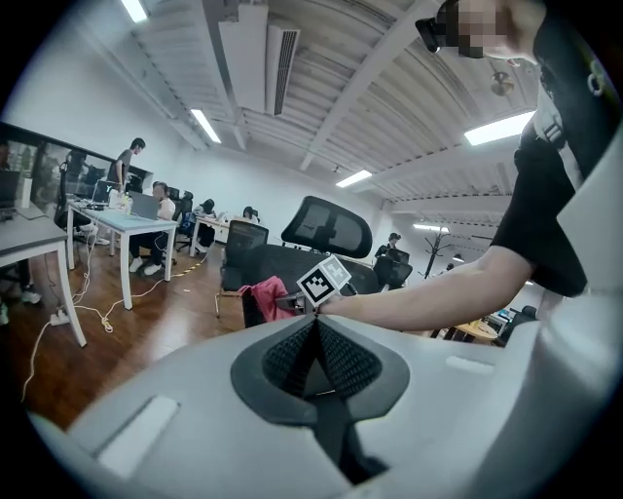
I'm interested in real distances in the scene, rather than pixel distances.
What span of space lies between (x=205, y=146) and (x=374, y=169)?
427.0cm

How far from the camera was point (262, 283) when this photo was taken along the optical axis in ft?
1.201

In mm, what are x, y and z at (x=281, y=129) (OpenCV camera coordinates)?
(-654, -2402, 2543)

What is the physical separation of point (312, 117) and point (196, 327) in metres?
3.207

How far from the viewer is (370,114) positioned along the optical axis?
5.168 ft

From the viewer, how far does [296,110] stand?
6.286ft

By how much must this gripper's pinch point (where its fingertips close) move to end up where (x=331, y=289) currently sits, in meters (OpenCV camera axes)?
(0.026, 0.031, 0.163)

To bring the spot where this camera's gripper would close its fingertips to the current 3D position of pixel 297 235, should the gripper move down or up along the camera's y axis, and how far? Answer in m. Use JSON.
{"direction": "up", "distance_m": 0.084}

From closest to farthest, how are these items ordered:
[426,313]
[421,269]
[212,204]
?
1. [426,313]
2. [212,204]
3. [421,269]

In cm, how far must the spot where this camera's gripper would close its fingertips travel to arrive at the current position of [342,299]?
19.1

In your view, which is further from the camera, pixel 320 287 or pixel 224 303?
pixel 224 303

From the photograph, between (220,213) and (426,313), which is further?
(220,213)

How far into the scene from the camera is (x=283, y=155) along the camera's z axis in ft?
11.545

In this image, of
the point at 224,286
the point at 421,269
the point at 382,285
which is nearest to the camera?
the point at 224,286

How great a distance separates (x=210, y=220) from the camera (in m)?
2.261

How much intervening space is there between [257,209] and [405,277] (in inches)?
139.42

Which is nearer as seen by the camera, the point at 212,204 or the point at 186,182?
the point at 212,204

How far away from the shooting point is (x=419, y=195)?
10.812 ft

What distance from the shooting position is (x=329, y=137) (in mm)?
2454

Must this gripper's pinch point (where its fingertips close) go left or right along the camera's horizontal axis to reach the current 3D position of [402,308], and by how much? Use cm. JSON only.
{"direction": "right", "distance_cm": 15.5}

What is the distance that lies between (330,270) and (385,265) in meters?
1.904

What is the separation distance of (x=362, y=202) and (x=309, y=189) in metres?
1.699

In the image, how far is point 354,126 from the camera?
1923 mm

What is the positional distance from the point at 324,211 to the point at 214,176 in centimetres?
408.7

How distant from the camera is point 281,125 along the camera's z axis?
240.3cm

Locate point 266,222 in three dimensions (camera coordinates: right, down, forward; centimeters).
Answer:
(-124.2, -60.0, 374.5)

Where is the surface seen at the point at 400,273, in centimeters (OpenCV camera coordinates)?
(119.5, 38.4, 183.9)
